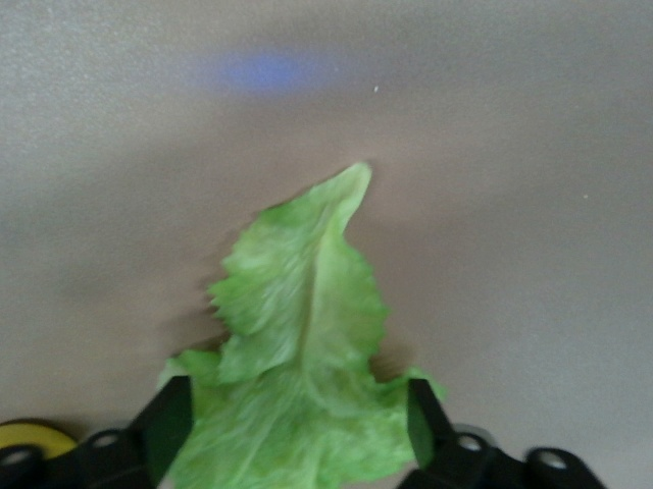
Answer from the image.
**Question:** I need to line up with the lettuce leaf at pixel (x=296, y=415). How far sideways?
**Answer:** 0.2 cm left.

